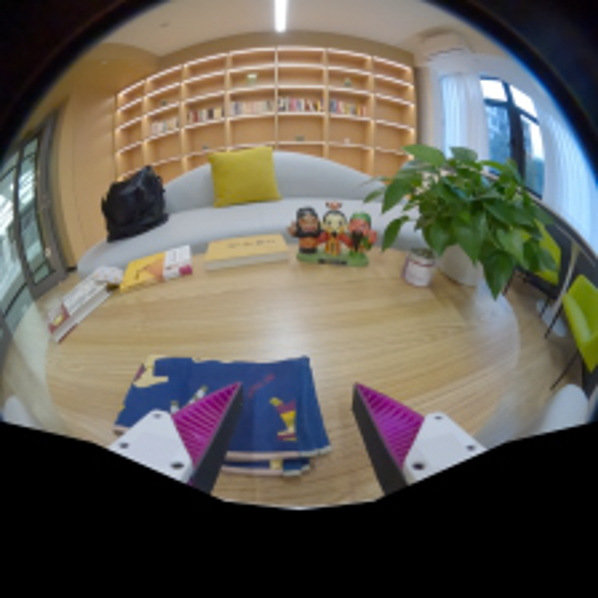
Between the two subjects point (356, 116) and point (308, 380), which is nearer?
point (308, 380)

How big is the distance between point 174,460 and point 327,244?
1.789ft

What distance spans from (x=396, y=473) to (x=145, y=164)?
3.318 m

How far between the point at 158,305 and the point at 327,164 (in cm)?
142.7

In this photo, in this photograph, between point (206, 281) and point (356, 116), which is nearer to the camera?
point (206, 281)

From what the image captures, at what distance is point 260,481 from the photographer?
18.1 centimetres

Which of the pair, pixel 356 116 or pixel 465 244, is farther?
pixel 356 116

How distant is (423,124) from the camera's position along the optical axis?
6.711 ft

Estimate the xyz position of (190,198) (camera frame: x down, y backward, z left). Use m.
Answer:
(-0.625, -1.263, 0.684)

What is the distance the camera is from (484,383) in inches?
10.25

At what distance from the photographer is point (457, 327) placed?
0.368 metres

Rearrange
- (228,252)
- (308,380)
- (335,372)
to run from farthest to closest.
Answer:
(228,252), (335,372), (308,380)

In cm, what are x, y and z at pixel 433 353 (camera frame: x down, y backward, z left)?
(8.9, -32.2, -21.5)

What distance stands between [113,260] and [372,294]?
3.261 feet

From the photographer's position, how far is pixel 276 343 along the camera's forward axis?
348 mm

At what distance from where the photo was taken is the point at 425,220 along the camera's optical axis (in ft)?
1.498

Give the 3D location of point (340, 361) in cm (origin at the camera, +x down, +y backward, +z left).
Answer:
(8.9, -31.8, -5.8)

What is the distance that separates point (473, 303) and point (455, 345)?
18.1 centimetres

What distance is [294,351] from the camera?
33.6 cm

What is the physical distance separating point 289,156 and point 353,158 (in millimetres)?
1679

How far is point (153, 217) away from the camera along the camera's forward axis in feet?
3.242

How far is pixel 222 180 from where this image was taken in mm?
1199

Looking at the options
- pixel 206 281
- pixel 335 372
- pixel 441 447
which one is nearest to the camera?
pixel 441 447
